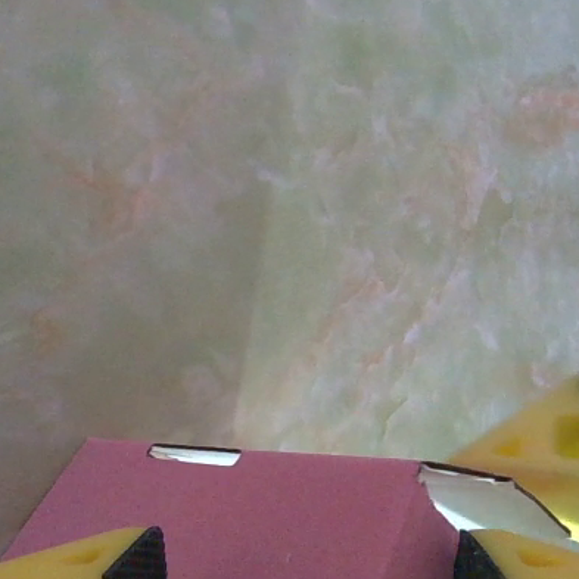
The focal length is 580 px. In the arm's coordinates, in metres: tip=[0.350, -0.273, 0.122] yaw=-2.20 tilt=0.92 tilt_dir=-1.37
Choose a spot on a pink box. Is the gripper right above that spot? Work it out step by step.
Pink box: at (311, 562)
Spot straight below the gripper: (150, 483)
Error right in the picture ≈ 0.004 m
Error up in the picture ≈ -0.008 m
Picture right, in the arm's axes = (cos(yaw), sin(yaw)) = (cos(-2.20), sin(-2.20)) = (-0.589, -0.808)
Picture up, in the arm's axes = (-sin(yaw), cos(yaw)) = (0.808, -0.589)
Move = error right × picture right + error up × picture up = 0.004 × (-0.589, -0.808) + (-0.008) × (0.808, -0.589) = (-0.009, 0.001) m
Target = tip + move = (0.350, -0.273) + (-0.009, 0.001) = (0.341, -0.272) m
Distance to move = √((-0.009)² + 0.001²) = 0.009 m
Lined up (within 0.02 m)? 0.009 < 0.02, so yes
